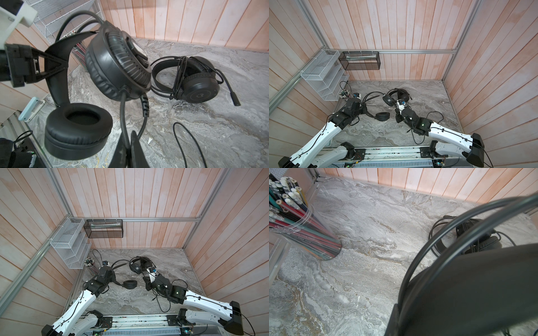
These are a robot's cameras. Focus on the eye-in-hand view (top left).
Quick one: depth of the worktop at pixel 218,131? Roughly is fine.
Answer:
10 inches
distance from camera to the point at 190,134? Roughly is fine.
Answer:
11 inches
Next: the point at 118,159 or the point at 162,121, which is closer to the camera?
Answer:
The point at 118,159
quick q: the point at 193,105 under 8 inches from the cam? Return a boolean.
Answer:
False
